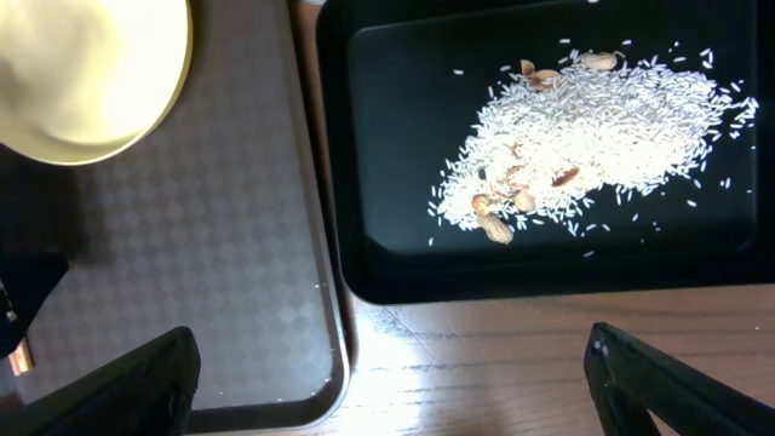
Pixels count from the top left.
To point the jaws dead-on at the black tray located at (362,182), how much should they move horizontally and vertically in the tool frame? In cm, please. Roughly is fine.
left: 2 centimetres, down: 2 centimetres

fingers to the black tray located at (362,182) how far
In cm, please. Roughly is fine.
about 19 centimetres

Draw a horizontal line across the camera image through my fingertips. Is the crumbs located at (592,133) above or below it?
above

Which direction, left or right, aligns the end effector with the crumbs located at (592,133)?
right

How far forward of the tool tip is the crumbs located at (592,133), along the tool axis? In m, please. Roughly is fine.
about 0.18 metres

